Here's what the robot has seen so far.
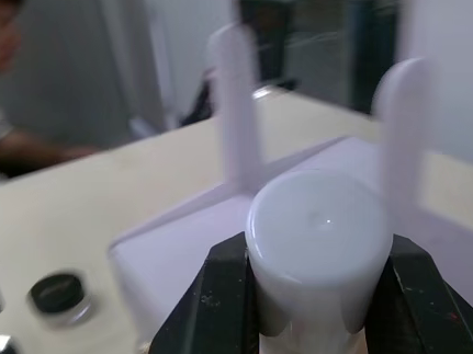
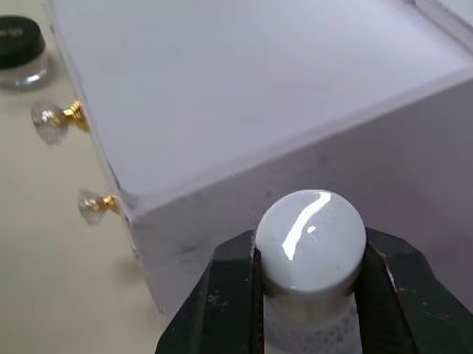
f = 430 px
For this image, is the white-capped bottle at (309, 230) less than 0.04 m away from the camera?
no
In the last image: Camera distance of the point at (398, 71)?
0.132 m
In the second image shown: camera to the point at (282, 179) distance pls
0.113 m
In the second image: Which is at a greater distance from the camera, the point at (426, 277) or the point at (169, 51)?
the point at (169, 51)
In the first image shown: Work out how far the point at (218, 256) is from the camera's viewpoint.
0.076 m
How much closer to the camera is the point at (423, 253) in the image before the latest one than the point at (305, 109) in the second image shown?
0.047 m
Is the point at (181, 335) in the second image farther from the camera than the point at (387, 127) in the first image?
no
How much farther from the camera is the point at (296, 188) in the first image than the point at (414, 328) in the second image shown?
0.021 m
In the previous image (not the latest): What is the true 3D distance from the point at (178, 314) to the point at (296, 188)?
0.032 m
